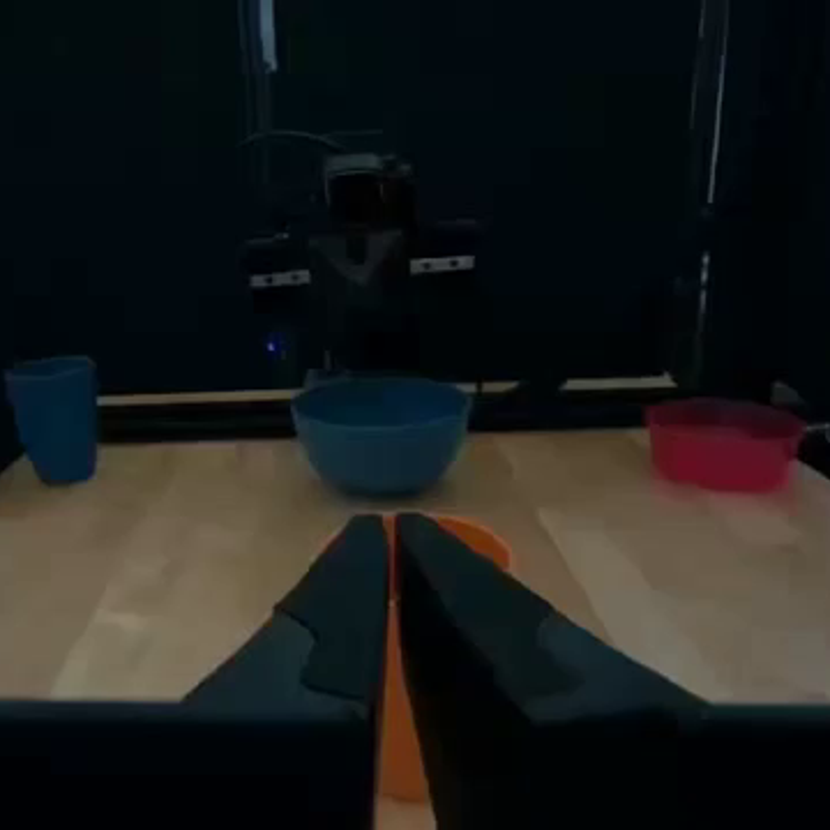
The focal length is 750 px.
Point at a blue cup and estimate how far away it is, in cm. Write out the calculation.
Position in the image: (49, 383)
Opposite edges: (16, 422), (95, 419)
Span in the image = √((95 - 16)² + (422 - 419)²) = 79 px
Physical span ≈ 6.6 cm
Distance = focal length × physical span / span in the image = 750 × 6.6 / 79 = 62.7 cm
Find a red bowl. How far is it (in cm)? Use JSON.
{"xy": [727, 441], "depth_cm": 57.9}
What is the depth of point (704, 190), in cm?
75.2
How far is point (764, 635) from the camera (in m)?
0.40
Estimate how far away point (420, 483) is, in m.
0.58
